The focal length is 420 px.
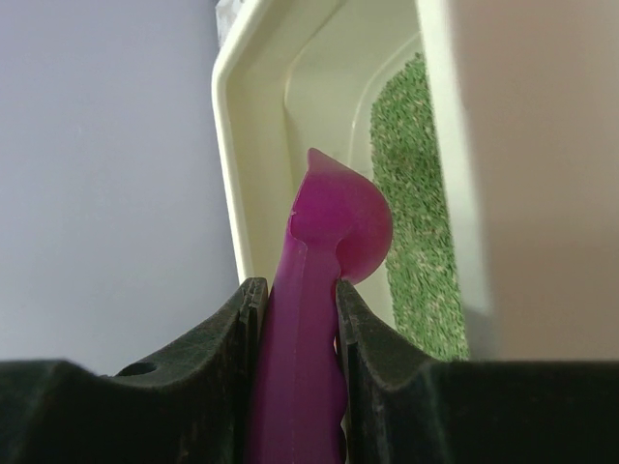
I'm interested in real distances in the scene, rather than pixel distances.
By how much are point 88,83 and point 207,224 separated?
13.18 inches

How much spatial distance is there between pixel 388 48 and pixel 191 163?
62.1cm

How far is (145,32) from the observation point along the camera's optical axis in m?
0.778

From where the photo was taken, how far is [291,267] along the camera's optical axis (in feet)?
0.471

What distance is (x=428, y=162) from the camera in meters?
0.296

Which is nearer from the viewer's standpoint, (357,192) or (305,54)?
(357,192)

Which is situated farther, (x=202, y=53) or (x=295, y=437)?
(x=202, y=53)

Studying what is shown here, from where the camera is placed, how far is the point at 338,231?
17.0 centimetres

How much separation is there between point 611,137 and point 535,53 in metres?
0.031

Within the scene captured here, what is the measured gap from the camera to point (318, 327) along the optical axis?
0.387 feet

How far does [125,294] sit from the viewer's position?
2.731ft

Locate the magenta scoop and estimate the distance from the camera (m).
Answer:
(335, 222), 0.171 m

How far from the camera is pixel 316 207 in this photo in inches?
6.87

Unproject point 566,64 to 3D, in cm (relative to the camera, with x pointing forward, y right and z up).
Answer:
(10.6, 6.6, 4.3)

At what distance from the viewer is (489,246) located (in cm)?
9.8

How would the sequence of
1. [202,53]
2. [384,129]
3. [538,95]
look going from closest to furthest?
[538,95] → [384,129] → [202,53]

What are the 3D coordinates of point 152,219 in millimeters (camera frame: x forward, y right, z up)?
(832, -310, 24)

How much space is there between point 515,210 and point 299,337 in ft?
0.209
